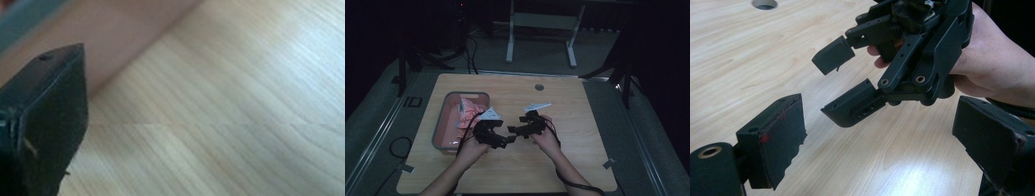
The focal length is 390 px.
What is the distance between the camera and pixel (263,31)?
About 22.6cm

What is the distance between the camera and pixel (335,180)?
About 18.0cm

What is the distance between the camera and pixel (207,189)?
About 19.9cm

What is the distance between the camera and pixel (54,99)?
About 7.1cm

What is the distance between the camera and pixel (142,139)?
About 22.3cm

What is the distance between the camera and pixel (250,54)?
About 22.2cm

